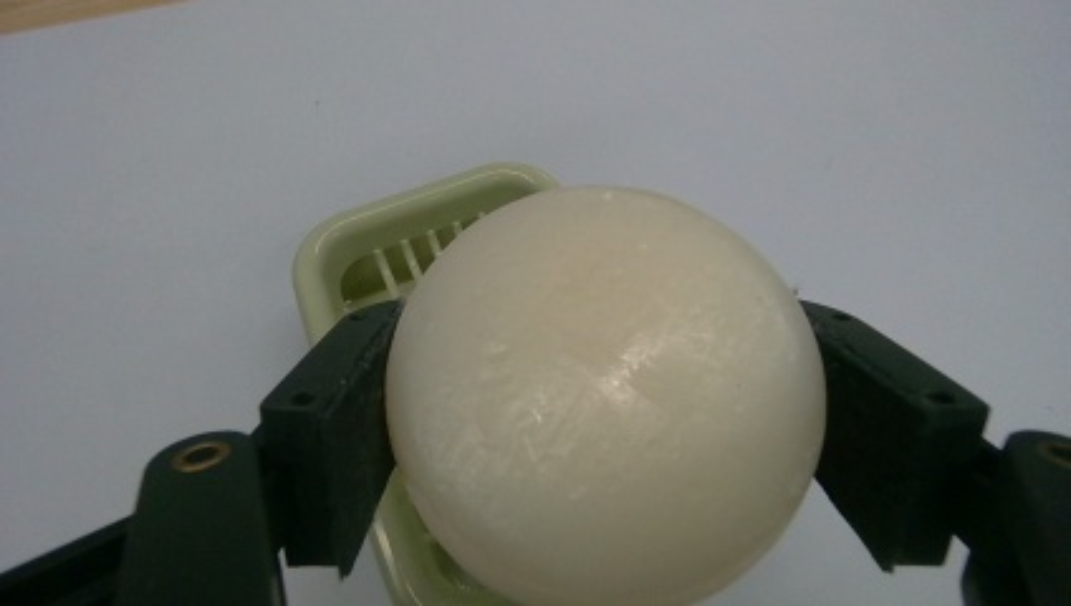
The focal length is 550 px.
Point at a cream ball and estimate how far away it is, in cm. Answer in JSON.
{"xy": [607, 385], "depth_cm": 6.7}
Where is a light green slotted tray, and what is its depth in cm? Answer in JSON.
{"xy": [370, 251], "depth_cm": 16.8}
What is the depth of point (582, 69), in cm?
24.4
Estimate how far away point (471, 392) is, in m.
0.069
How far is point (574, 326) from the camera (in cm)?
7.0
